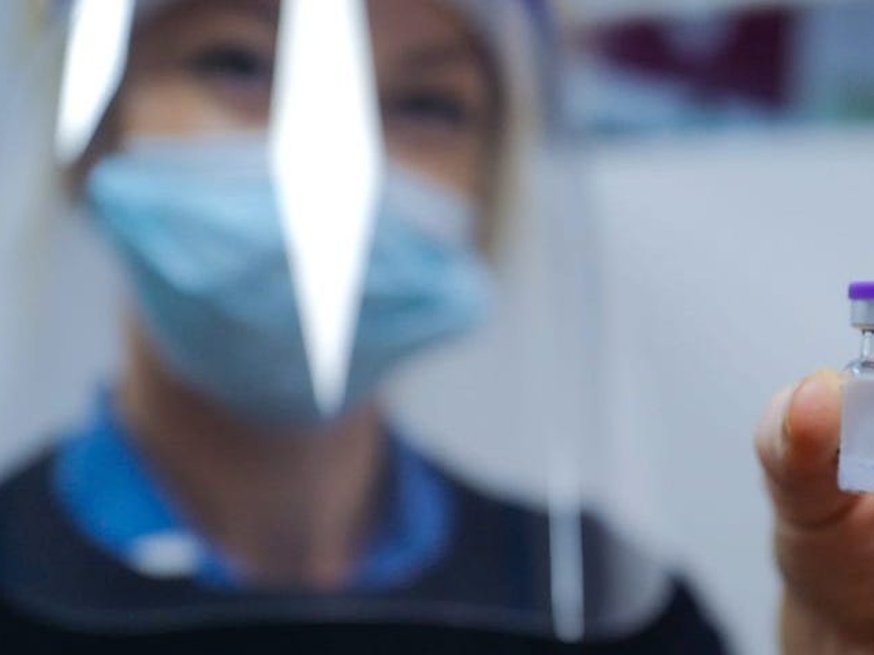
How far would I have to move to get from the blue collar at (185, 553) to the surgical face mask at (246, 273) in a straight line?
106 millimeters
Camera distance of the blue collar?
659 millimeters
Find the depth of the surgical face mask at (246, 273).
609 millimeters
